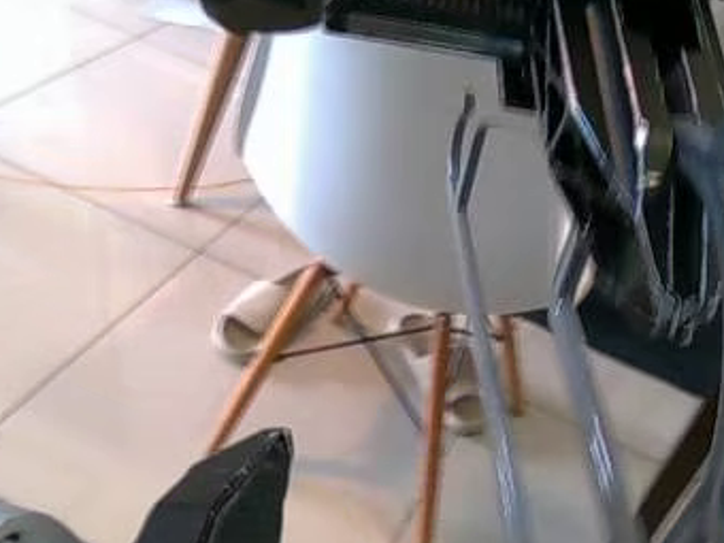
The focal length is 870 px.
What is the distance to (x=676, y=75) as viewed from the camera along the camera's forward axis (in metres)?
0.14

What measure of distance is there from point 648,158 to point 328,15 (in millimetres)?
76

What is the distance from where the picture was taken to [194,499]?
8.9cm

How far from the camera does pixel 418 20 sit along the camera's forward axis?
17.1 cm

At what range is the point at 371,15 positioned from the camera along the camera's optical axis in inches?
6.71

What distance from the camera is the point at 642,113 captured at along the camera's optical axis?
0.407ft

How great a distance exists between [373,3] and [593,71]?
51 mm

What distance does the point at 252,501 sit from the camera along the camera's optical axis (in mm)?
93

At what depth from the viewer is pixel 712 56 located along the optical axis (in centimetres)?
13.5

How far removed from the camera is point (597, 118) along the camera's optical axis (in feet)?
0.43

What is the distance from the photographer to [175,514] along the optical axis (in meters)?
0.09

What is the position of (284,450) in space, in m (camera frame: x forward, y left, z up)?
(0.105, 0.009, -0.022)

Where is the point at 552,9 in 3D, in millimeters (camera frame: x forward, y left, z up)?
(149, -33, 45)

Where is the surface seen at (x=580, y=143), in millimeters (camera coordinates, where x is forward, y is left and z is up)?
(135, -34, 20)
